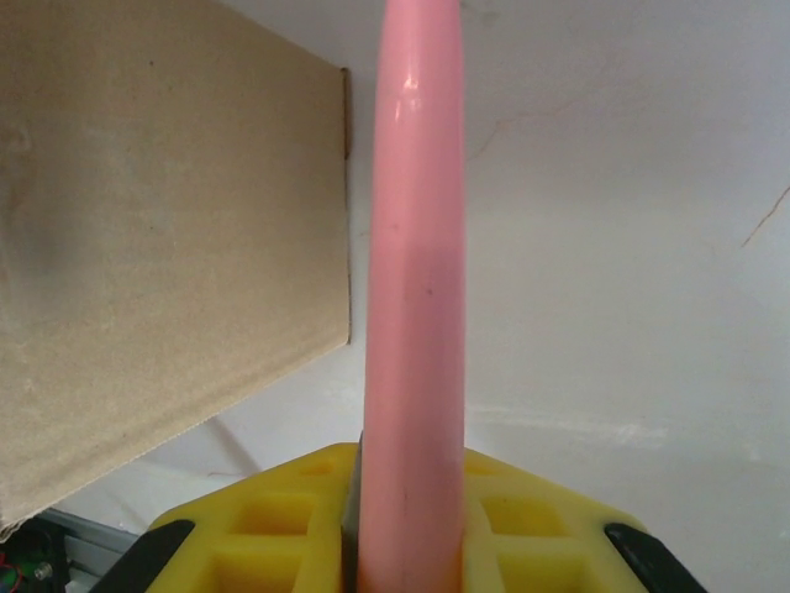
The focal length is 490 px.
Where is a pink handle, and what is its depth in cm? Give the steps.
Position in the image: (412, 454)
Opposite edges: (369, 295), (463, 298)
Size in pixels = sqrt((463 - 369)**2 + (298 - 295)**2) = 94 px
Actual size ~ 1.2 cm
Depth = focal length * actual size / size in pixels = 490 * 1.2 / 94 = 6.3 cm
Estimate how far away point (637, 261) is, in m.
0.192
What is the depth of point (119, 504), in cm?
35.0
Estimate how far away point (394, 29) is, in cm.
6.5
